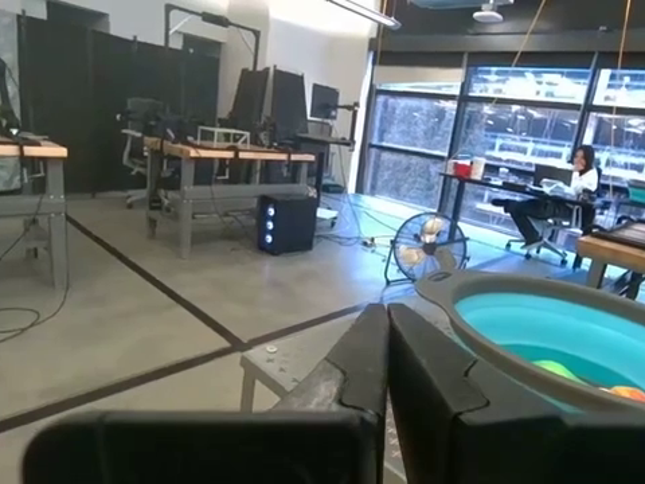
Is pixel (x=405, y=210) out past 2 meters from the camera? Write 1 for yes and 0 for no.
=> 1
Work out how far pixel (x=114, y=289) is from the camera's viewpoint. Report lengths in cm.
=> 281.7
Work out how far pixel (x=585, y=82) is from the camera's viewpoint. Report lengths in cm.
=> 380.2
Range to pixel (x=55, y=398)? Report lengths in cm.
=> 179.6
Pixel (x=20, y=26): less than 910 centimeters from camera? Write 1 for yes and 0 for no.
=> 1
